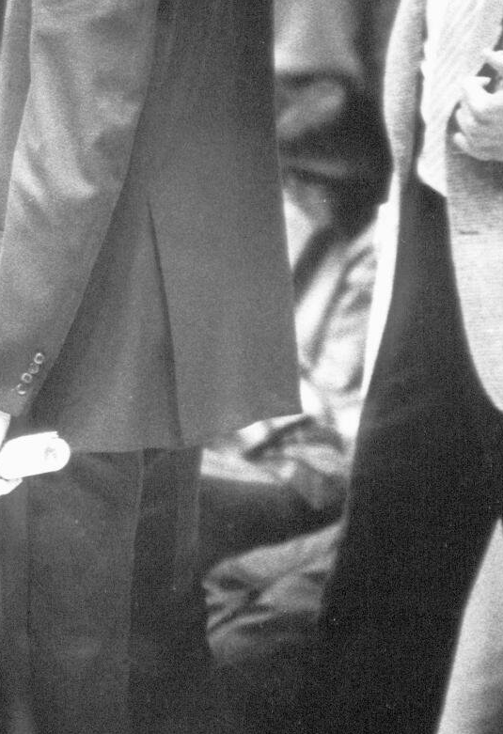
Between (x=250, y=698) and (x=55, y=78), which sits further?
(x=250, y=698)

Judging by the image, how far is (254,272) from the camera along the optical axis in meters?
6.70

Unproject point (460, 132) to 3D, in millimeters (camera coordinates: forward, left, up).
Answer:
(6838, -254, 284)

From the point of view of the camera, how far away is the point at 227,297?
21.7 ft

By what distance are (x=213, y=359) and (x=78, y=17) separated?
0.55 meters

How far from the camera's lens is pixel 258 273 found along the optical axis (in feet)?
22.0

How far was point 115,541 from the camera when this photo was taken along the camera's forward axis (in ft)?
21.2

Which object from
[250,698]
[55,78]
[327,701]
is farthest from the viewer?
[250,698]

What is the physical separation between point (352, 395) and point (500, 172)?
3657mm

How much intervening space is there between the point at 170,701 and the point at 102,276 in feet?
1.84

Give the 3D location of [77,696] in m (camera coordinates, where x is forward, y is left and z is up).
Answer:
(6.39, 0.20, -0.37)

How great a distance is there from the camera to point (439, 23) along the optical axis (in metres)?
7.15

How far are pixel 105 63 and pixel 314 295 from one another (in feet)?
13.9

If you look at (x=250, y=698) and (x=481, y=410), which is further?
(x=250, y=698)

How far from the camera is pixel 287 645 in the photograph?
31.4ft

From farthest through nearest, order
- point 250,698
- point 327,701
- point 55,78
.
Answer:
1. point 250,698
2. point 327,701
3. point 55,78

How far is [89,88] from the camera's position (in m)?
6.19

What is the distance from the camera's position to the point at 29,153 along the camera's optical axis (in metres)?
6.24

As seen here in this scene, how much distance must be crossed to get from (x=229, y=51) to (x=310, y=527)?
12.0 ft

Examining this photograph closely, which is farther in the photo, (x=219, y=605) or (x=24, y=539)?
(x=219, y=605)

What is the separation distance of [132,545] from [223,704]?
37cm

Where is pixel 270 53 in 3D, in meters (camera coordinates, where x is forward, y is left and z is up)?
(6.73, -0.02, 0.38)

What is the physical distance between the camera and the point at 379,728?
7.31 m
